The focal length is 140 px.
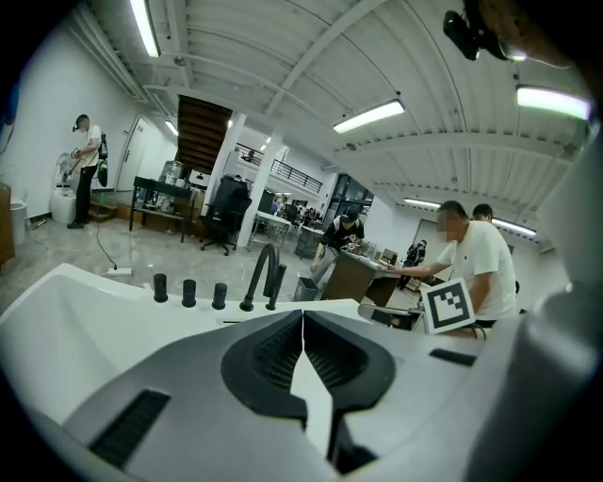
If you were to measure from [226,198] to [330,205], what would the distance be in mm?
4056

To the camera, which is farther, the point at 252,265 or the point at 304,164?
the point at 304,164

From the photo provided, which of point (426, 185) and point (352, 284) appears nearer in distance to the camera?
point (352, 284)

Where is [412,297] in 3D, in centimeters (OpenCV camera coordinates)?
(322.1, 164.7, 333.2)

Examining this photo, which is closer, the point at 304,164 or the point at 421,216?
the point at 421,216

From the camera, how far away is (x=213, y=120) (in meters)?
2.52

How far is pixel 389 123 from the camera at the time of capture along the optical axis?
171.3 centimetres

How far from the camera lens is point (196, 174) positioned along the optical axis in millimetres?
2833

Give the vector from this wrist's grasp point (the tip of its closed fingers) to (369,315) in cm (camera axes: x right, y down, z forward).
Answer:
(11.6, 8.3, 11.3)

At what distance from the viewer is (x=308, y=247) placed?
3.57 metres

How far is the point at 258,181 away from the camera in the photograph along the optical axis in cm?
272.1

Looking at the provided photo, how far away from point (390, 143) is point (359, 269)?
7.854 feet

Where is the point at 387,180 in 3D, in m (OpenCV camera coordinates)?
(2.576, -1.771, 3.648)

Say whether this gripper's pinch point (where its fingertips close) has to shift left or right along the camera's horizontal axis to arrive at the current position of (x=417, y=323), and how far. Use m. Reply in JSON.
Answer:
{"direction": "right", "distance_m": 0.160}

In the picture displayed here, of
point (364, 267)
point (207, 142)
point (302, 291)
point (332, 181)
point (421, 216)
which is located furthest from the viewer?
point (332, 181)

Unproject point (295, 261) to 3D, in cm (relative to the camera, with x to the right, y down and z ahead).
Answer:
(-11.6, 48.7, 323.4)

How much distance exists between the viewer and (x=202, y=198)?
2518 mm

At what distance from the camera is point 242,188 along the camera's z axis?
2.51 m

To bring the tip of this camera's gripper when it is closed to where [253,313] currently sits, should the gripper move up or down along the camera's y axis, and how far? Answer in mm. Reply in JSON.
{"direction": "down", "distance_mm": 225}

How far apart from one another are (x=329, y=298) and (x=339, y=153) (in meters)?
3.40

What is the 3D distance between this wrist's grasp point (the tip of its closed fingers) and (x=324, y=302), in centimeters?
72.7

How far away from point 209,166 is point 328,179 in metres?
4.34

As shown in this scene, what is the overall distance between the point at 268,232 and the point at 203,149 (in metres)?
3.07

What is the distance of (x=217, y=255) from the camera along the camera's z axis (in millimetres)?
2103

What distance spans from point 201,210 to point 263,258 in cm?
295.6

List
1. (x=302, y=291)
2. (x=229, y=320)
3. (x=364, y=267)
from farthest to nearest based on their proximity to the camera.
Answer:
1. (x=302, y=291)
2. (x=364, y=267)
3. (x=229, y=320)

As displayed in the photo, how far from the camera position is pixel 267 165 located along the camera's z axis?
8.924 ft
